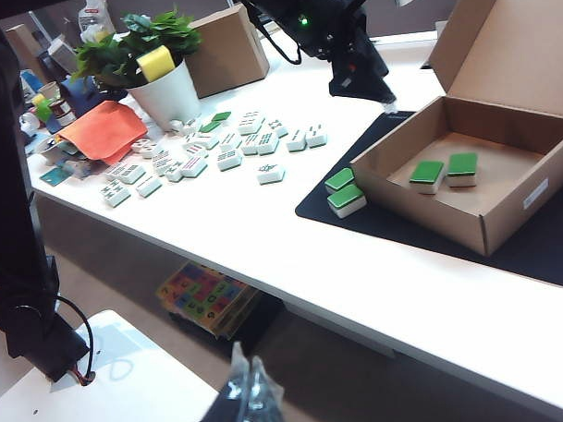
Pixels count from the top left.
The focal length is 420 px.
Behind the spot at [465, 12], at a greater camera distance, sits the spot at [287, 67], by 549 mm.
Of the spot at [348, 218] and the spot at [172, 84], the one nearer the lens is the spot at [348, 218].
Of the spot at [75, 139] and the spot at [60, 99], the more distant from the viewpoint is the spot at [60, 99].
